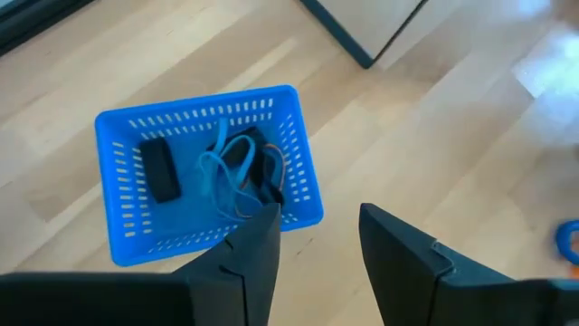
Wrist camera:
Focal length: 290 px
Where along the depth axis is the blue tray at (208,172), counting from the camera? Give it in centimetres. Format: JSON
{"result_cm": 25.0}
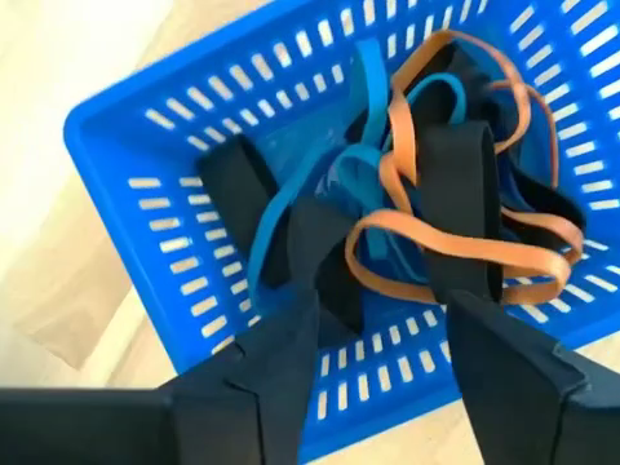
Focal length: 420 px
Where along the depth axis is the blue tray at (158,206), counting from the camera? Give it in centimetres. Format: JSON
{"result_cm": 13.4}
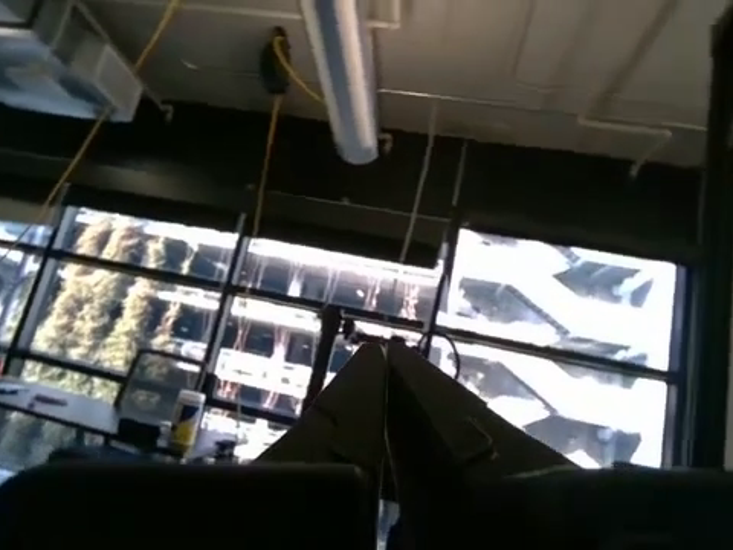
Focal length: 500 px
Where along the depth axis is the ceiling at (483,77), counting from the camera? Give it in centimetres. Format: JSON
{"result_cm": 274.4}
